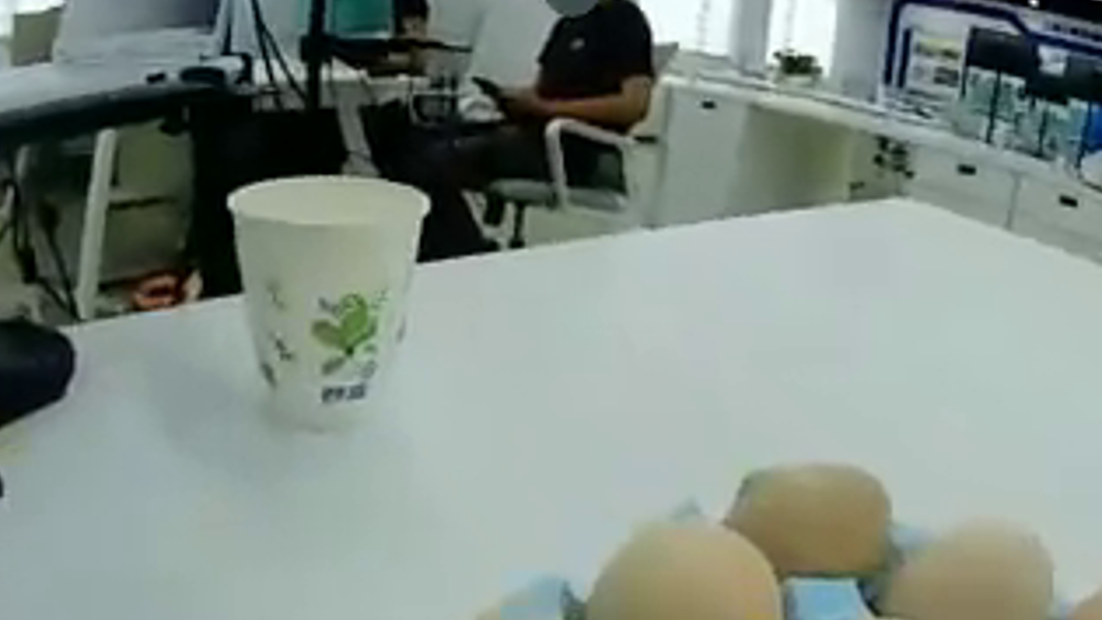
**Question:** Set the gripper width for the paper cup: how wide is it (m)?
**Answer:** 0.057 m

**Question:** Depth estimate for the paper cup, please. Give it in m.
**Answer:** 0.232 m

